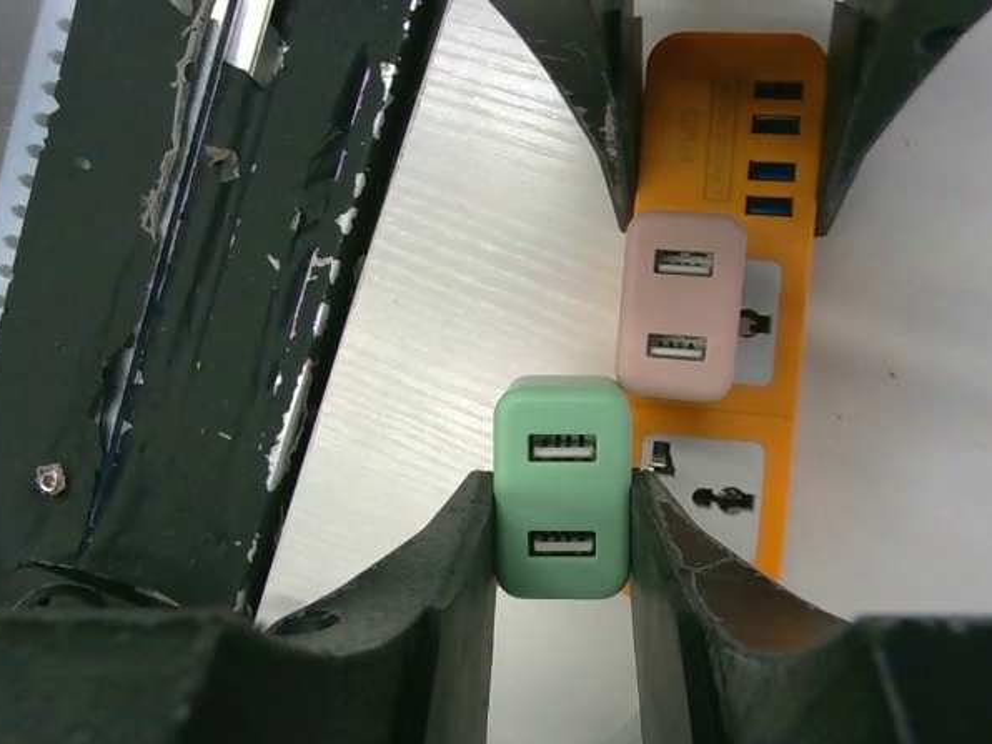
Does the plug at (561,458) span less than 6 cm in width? Yes.
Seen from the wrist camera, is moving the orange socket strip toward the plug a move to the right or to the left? Left.
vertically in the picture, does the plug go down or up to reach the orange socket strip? Up.
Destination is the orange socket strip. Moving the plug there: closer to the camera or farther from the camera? Farther.
